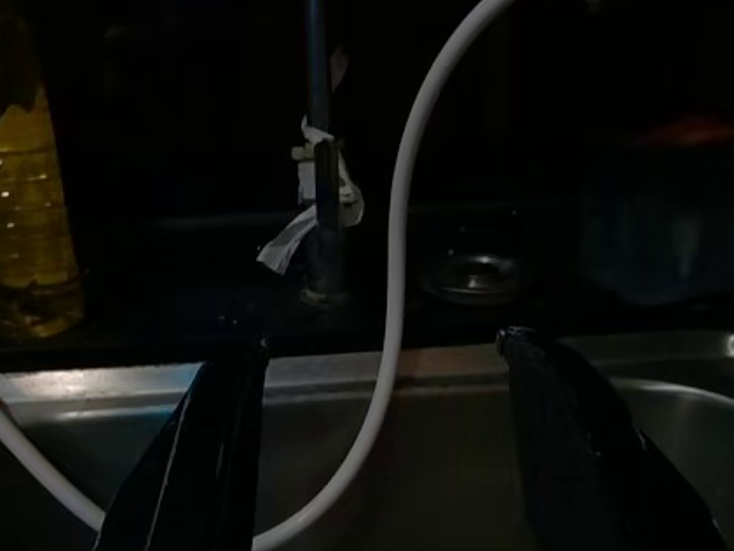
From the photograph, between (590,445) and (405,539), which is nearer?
(590,445)

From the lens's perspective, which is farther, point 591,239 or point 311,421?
point 591,239

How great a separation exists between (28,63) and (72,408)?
0.680 feet

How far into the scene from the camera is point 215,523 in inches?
2.72

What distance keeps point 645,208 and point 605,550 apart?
42.5 centimetres

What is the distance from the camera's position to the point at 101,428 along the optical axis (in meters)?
0.416

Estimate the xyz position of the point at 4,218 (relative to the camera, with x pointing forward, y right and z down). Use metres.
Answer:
(0.430, -0.228, -0.036)

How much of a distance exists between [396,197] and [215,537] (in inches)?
13.79

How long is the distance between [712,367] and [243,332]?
0.977 ft

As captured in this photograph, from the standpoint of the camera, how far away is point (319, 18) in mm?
417

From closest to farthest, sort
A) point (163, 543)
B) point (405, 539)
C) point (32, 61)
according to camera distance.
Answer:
point (163, 543)
point (32, 61)
point (405, 539)

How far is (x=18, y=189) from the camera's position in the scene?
16.70 inches

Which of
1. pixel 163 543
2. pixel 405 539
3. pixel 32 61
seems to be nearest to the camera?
pixel 163 543

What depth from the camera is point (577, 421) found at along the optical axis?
0.276ft

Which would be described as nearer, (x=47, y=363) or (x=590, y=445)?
(x=590, y=445)

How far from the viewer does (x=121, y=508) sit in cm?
7.0

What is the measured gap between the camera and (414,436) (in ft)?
1.450

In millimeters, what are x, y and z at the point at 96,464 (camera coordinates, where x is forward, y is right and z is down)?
(418, -163, 113)

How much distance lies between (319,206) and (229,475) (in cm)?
34.6

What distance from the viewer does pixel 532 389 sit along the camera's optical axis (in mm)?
97

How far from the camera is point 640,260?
1.561ft

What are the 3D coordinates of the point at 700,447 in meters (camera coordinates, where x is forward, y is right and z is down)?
(0.432, 0.197, 0.102)

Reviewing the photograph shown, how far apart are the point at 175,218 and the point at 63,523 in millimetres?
213
